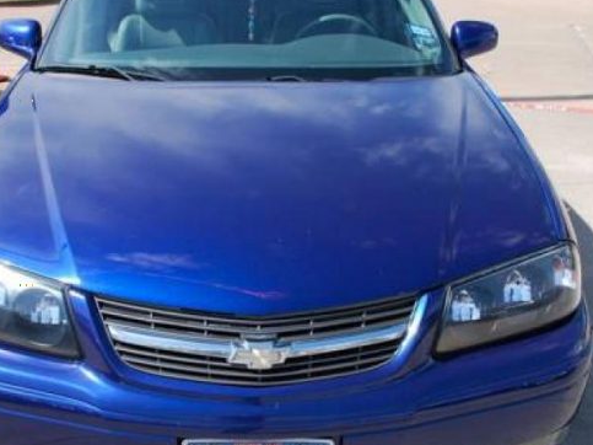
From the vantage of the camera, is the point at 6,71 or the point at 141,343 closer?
the point at 141,343

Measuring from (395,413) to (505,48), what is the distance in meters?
10.4

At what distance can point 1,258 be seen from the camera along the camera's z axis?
7.14ft

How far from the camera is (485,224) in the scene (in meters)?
2.35

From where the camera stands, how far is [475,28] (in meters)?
3.85

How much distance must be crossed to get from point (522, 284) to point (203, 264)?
0.88m

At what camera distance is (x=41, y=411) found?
81.3 inches

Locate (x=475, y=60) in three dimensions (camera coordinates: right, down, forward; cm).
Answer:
(229, -207, 1070)

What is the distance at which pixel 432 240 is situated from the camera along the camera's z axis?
225cm

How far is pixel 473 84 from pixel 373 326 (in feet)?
4.90

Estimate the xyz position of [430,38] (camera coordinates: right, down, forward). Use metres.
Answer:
(0.58, -0.80, 3.61)

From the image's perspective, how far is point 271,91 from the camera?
3040 mm

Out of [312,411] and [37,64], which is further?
[37,64]

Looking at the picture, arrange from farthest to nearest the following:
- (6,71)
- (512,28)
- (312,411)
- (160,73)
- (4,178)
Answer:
1. (512,28)
2. (6,71)
3. (160,73)
4. (4,178)
5. (312,411)

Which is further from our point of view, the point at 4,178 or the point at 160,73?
the point at 160,73

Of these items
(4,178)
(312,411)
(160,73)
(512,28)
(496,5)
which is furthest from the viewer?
(496,5)

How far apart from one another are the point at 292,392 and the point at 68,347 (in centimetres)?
59

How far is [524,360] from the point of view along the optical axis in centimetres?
223

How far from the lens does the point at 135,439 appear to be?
80.5 inches

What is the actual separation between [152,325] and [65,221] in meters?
0.41

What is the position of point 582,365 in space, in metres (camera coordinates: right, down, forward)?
(0.79, 0.39, 2.32)

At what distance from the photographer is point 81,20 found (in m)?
3.48

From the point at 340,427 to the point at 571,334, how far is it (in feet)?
2.41
